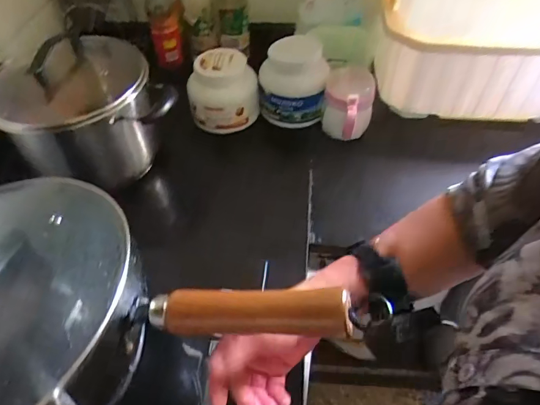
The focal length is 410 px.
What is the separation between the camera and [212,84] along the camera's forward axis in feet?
2.224

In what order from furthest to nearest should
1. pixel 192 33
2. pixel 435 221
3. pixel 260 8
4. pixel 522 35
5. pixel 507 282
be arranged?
pixel 260 8
pixel 192 33
pixel 522 35
pixel 435 221
pixel 507 282

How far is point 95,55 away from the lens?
0.642m

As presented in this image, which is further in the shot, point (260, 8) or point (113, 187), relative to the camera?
point (260, 8)

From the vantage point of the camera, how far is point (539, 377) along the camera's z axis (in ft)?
0.657

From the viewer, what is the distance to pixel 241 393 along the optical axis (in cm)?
36.2

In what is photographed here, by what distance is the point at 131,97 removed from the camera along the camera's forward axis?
60.1cm

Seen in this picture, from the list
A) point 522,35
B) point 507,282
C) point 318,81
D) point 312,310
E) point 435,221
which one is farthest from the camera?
point 522,35

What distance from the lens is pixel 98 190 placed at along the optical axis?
388 mm

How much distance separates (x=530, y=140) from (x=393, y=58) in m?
0.303

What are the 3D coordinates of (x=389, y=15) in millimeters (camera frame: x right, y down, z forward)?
(190, -299, 665)

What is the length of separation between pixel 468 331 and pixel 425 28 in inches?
23.46

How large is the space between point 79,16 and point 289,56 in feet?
1.519

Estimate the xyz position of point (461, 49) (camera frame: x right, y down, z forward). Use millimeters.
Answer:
(277, -221, 606)

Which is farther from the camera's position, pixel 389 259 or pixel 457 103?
pixel 457 103

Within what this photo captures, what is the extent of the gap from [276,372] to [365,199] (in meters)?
0.394

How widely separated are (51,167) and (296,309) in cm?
47.3

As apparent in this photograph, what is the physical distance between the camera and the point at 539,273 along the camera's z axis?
0.235 meters

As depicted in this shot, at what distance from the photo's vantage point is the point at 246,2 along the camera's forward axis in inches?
36.20

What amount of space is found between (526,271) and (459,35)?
0.616m

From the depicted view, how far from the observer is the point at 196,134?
0.723m

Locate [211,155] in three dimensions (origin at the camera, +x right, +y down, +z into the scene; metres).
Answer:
(-0.107, -0.085, 0.740)

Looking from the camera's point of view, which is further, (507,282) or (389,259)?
(389,259)
